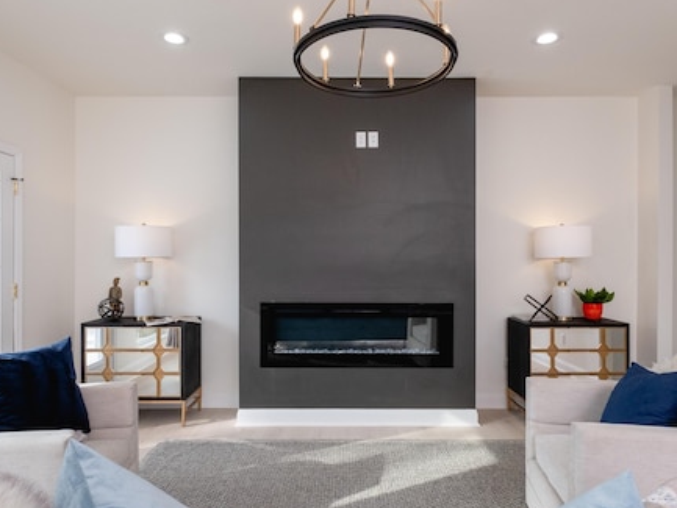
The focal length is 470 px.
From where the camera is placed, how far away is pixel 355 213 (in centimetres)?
373

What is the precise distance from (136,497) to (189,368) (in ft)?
9.99

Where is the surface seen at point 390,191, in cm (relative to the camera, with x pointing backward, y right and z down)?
(-373, 41, -49)

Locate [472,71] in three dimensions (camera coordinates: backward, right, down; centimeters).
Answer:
(-356, 102, -138)

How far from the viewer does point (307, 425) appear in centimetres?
358

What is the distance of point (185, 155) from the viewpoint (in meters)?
4.10

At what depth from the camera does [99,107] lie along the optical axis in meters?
4.10

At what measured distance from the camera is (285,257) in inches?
146

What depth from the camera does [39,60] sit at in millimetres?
3388

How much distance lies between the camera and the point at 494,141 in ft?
13.5

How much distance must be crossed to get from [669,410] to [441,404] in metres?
2.07

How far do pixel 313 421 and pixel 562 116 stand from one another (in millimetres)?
3347

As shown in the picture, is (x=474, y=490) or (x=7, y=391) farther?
(x=474, y=490)

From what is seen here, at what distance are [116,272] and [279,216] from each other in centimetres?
159

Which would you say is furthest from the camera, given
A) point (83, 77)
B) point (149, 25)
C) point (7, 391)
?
point (83, 77)

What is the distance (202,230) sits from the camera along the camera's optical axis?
4084mm

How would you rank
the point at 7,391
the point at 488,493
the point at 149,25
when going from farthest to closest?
the point at 149,25 > the point at 488,493 > the point at 7,391

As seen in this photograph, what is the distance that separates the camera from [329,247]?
3.72 m

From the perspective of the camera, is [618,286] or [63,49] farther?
[618,286]

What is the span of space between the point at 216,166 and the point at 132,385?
232 centimetres

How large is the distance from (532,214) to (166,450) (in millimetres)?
3423

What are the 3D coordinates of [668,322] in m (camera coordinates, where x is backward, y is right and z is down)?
(-3.84, 2.71, 0.57)
